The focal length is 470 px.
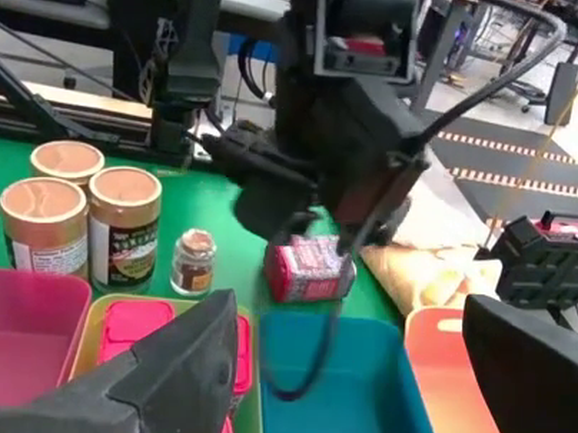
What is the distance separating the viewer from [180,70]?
0.551 meters

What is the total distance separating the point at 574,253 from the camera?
1.778 m

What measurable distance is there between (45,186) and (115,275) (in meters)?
0.097

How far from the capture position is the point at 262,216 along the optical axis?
35.4 cm

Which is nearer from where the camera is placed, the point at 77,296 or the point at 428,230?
the point at 77,296

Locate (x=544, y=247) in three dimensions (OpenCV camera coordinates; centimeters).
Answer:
(97.9, 12.0, 171.9)

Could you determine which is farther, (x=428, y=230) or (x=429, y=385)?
(x=428, y=230)

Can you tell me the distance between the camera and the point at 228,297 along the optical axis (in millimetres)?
101

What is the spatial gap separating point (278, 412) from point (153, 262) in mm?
182

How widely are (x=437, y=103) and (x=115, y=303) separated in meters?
3.777

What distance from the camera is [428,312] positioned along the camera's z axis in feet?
1.362

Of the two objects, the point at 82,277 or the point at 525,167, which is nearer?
the point at 82,277

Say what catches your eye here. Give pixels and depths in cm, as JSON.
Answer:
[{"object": "teal tray", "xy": [328, 400], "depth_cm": 40.6}]

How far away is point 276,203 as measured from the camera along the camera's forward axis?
35.0 cm

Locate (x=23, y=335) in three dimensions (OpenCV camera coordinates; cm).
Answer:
(-21.9, 9.8, 38.8)

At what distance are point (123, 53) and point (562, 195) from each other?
3.013 metres

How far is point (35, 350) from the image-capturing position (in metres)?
0.380

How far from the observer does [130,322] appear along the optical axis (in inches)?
12.80
